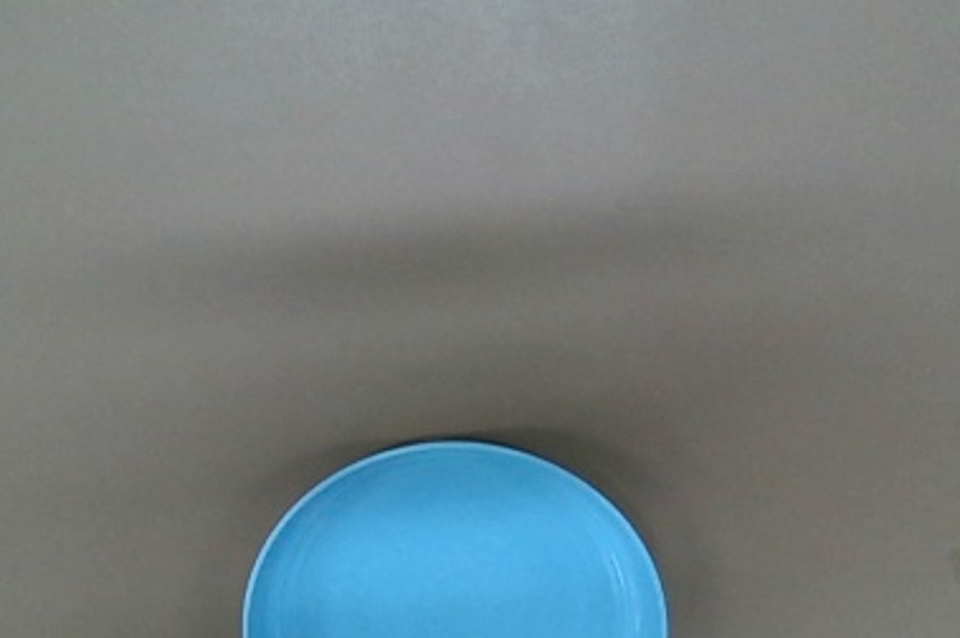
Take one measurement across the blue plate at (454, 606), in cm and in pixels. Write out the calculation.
True size ≈ 19.7 cm
Edge pixels: (244, 629), (664, 629)
Size in the image = 664 - 244 = 420 px
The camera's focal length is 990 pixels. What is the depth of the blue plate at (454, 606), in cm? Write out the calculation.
Depth = focal length · true size / size in the image = 990 · 19.7 / 420 = 46.4 cm
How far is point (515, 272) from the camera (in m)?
0.437
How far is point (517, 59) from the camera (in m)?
0.414
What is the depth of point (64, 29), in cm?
41.0
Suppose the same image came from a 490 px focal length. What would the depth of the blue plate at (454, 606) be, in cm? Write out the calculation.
Depth = focal length · true size / size in the image = 490 · 19.7 / 420 = 23.0 cm
